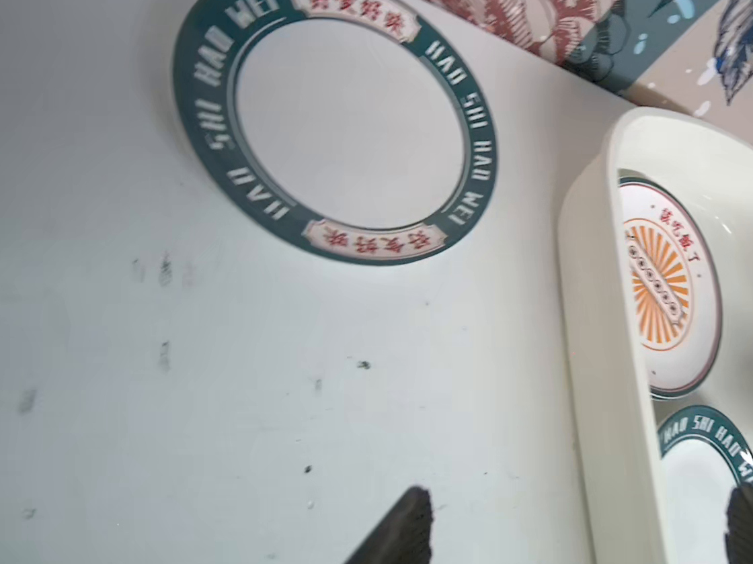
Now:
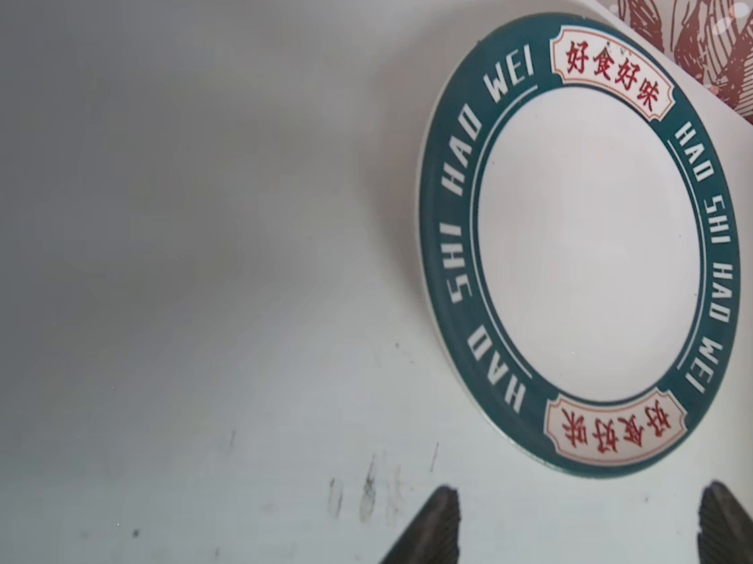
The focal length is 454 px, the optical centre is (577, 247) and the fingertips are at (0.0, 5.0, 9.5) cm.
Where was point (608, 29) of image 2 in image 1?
out of view
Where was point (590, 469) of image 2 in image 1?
[345, 258]
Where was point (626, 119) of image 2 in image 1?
[378, 41]
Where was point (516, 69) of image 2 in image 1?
[259, 5]
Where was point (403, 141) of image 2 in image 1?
[159, 50]
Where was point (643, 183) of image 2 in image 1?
[401, 86]
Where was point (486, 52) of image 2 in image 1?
out of view
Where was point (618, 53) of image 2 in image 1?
out of view
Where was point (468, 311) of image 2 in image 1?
[229, 157]
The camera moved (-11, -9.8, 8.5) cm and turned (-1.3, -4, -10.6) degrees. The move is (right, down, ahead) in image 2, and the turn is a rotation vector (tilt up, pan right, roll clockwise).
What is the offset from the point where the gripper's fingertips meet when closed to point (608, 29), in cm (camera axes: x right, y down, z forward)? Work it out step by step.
Same point in image 1: out of view, so can't triangulate
Depth ≈ 20.7 cm
Right of the camera ≈ 1.4 cm
Down from the camera ≈ -9.3 cm
From the fingertips = (right, down, depth) − fingertips = (1.4, -9.3, 20.7) − (0.0, 5.0, 9.5) = (1.4, -14.3, 11.2) cm
Between the fingers? no
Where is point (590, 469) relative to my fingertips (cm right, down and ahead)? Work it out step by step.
Same point in image 1: (345, 258)
Lens distortion: small
Corrected for the turn = (345, 258) rotated by (1.3, 4, 10.6) degrees = (386, 209)
Parallax in y = 209 − 469 = -260 px
Pixels from centre = 209 − 247 = -38 px
Depth = (focal length × move down − pixels from centre × move ahead) / parallax = (454 × (-9.8) − (-38) × 8.5) / (-260) = (-4449.2 − (-323)) / (-260) = -4126.2 / (-260) = 15.9 cm
Right of the camera ≈ 0.4 cm
Down from the camera ≈ 7.3 cm
From the fingertips = (right, down, depth) − fingertips = (0.4, 7.3, 15.9) − (0.0, 5.0, 9.5) = (0.4, 2.3, 6.4) cm
Between the fingers? no
